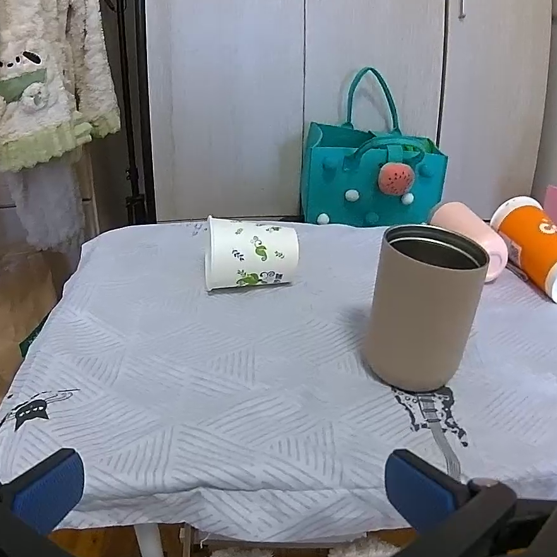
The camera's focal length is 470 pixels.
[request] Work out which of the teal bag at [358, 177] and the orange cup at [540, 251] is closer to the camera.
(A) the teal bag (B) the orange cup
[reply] (B)
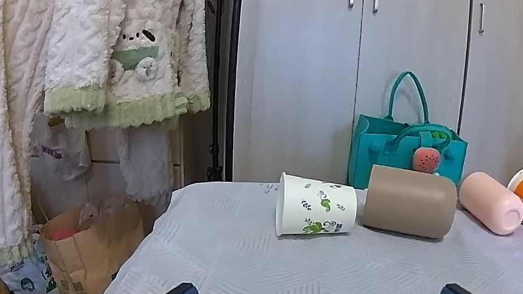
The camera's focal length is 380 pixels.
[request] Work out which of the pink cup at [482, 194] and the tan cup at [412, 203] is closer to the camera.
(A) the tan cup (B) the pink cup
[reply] (A)
